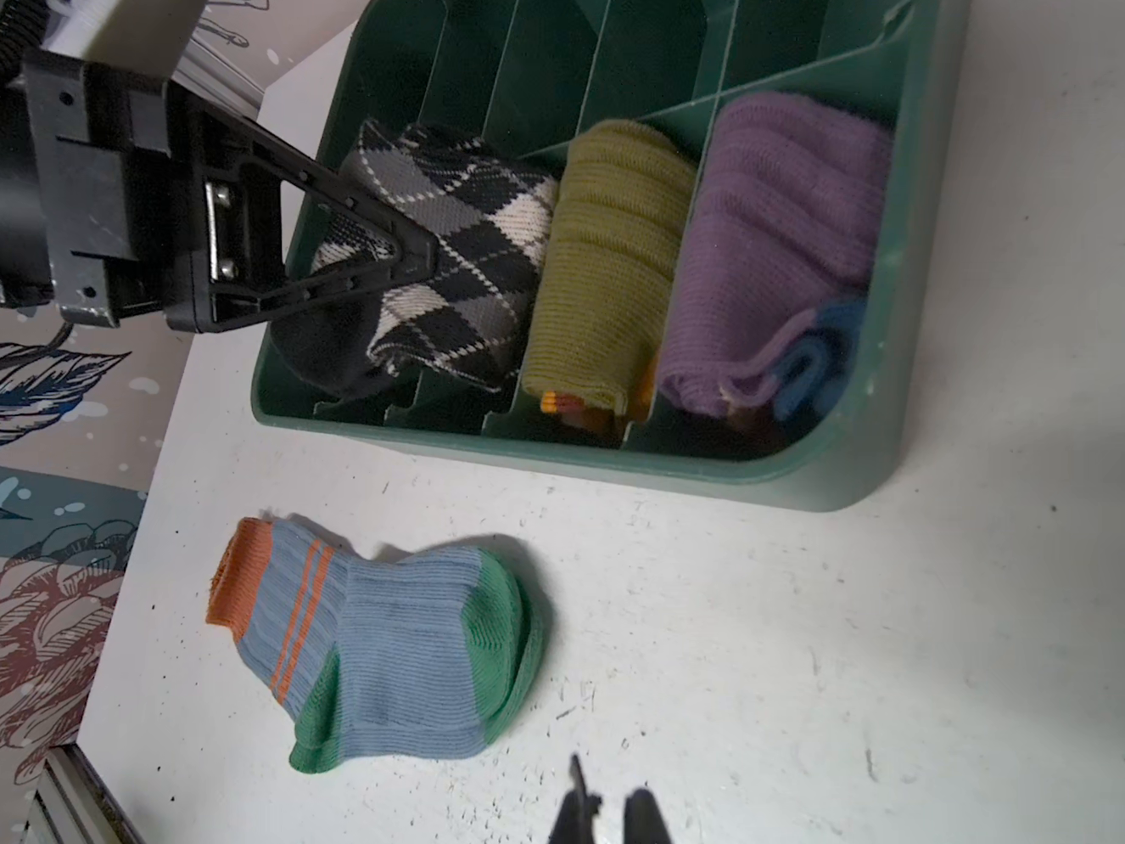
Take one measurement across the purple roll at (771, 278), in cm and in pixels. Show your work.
True size ≈ 8.1 cm
Opposite edges: (742, 407), (813, 101)
Apparent size = sqrt((813 - 742)^2 + (407 - 101)^2) = 314 px
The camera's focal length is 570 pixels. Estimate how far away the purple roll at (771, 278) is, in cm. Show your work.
Distance = focal length * true size / apparent size = 570 * 8.1 / 314 = 14.7 cm
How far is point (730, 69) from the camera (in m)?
0.18
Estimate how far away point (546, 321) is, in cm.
19.2
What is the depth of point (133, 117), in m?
0.16
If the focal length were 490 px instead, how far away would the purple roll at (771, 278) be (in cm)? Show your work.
Distance = focal length * true size / apparent size = 490 * 8.1 / 314 = 12.6 cm
